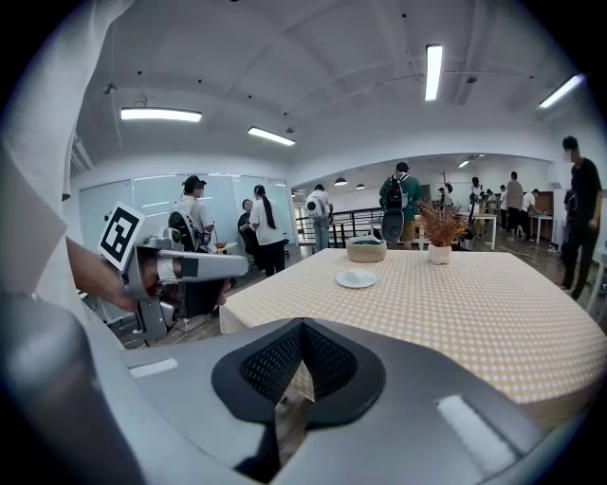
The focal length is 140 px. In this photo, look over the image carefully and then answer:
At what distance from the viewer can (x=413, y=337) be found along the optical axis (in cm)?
21.7

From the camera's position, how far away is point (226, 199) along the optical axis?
2975 mm

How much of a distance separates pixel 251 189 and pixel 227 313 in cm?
364.3

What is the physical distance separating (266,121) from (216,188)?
203.2 cm

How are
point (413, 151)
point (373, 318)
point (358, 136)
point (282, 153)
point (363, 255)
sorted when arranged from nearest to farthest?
point (373, 318)
point (363, 255)
point (413, 151)
point (358, 136)
point (282, 153)

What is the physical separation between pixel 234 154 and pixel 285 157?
1.777 m

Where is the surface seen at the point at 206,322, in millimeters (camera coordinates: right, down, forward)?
(-1250, 985, 1486)

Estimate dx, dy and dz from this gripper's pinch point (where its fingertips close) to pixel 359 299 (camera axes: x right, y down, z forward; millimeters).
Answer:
(170, 107, 284)

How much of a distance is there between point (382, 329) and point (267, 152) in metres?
4.727

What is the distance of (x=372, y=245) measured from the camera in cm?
63.3

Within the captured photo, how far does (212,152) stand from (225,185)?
819 mm

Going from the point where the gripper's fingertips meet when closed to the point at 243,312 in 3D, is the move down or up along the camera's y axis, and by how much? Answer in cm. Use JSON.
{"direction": "down", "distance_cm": 15.4}

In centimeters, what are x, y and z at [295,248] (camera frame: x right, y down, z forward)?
(-29.6, 11.0, 466.3)

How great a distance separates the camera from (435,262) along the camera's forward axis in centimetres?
49.2

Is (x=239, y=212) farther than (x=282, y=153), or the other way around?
(x=282, y=153)

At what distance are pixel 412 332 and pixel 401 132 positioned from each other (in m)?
4.132

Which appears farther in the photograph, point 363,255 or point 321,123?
point 321,123

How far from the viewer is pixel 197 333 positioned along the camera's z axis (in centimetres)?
127.6

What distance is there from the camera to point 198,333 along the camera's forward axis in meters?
1.283

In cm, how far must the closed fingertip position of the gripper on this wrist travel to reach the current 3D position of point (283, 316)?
30.1

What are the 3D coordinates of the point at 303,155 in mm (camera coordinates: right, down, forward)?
(-16, -2747, 3970)

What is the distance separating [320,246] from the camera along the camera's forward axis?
9.892 feet

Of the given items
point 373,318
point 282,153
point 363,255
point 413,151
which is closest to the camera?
point 373,318

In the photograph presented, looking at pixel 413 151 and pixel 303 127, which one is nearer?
pixel 413 151

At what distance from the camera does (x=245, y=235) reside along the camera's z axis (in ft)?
9.043

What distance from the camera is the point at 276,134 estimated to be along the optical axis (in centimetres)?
249.2

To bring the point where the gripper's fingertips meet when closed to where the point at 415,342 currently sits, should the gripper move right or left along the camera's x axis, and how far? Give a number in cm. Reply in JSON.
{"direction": "right", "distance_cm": 22.4}
